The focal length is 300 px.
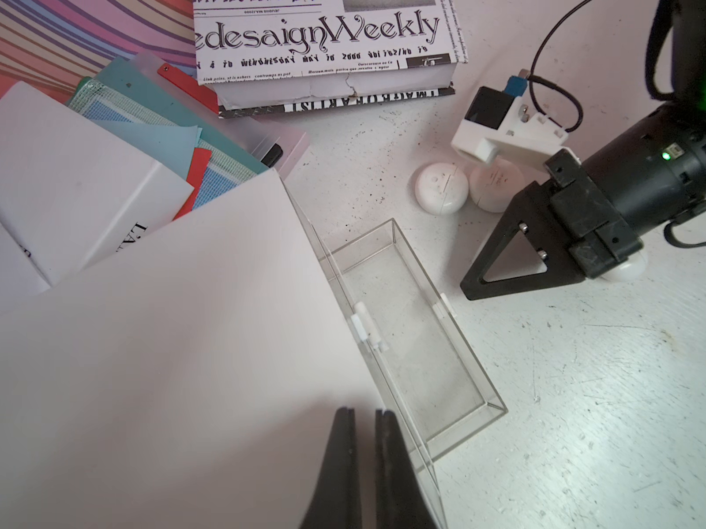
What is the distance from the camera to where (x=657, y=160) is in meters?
0.147

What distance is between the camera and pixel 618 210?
155mm

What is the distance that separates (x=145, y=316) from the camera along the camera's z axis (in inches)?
5.04

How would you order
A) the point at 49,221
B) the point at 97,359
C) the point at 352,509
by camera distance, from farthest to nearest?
the point at 49,221
the point at 97,359
the point at 352,509

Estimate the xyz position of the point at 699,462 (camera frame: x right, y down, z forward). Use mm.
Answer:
(242, 130, 185)

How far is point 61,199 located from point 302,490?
281 millimetres

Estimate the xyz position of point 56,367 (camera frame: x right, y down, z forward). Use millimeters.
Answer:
(-115, 38, 129)

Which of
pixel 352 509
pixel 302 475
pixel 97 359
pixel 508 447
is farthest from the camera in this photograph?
pixel 508 447

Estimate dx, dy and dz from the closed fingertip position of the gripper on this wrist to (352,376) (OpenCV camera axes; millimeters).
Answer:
(-9, -12, 11)

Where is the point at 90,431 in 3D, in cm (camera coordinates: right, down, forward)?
(-9.4, 5.6, 11.8)

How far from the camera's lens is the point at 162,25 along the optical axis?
1.243 ft

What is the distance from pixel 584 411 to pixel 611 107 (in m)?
0.282

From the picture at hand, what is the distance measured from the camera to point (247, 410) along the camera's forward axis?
0.109 metres

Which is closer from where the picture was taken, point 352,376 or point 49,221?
point 352,376

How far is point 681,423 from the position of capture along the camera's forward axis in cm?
19.3

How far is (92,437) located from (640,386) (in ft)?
1.065

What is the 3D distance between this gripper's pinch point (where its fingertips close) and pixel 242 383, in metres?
0.052

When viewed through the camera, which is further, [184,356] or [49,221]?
[49,221]

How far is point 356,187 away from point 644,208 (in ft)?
0.740

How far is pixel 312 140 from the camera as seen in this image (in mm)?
331

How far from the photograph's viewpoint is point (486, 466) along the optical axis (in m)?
0.210

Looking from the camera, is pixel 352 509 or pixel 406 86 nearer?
pixel 352 509

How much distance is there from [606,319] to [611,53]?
285 mm

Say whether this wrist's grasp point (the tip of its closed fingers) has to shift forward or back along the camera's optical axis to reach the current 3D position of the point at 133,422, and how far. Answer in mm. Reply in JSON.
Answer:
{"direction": "forward", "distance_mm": 20}

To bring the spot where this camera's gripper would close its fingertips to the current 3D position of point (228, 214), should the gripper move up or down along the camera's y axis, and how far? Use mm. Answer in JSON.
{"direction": "up", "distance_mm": 69}

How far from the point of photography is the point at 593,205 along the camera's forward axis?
15.6 cm

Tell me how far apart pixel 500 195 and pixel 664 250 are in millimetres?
146
